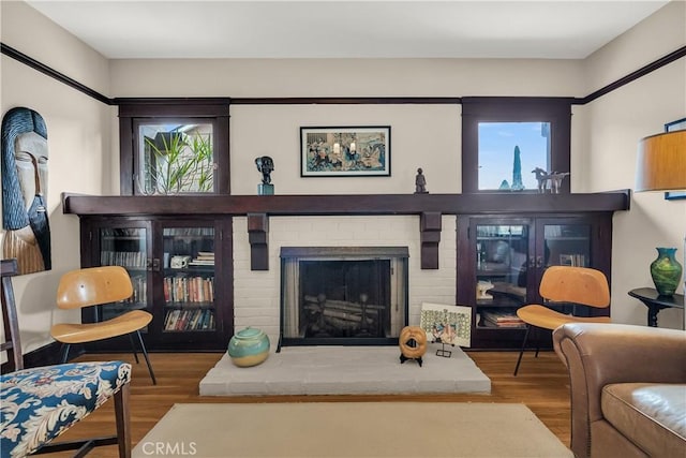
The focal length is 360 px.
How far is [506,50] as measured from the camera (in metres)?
3.04

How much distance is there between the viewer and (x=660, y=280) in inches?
88.6

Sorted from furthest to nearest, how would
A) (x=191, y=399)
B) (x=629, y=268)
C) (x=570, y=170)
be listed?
(x=570, y=170)
(x=629, y=268)
(x=191, y=399)

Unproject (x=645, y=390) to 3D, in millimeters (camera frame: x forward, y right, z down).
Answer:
(1321, 1124, 601)

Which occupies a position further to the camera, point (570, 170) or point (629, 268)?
point (570, 170)

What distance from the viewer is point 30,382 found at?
1.36 meters

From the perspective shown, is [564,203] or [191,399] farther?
[564,203]

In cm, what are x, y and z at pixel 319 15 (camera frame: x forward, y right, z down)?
(253, -16, -151)

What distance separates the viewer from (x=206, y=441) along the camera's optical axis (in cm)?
176

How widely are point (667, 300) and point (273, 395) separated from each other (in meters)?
2.47

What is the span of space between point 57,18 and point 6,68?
608 millimetres

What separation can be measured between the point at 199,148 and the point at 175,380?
1.95 m

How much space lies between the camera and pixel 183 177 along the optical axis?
3227 mm

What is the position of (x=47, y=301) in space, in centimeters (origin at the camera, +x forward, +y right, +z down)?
(256, -213, 53)

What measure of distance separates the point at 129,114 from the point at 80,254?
1.29 metres

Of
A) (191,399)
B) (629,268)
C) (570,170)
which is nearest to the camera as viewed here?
(191,399)

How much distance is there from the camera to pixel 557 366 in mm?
2611

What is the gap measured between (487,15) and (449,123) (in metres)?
0.88

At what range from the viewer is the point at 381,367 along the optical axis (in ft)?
8.04

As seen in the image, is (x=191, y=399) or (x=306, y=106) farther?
(x=306, y=106)

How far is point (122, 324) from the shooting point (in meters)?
2.32

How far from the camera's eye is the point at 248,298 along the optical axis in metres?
2.94

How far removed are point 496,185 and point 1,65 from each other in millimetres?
3702
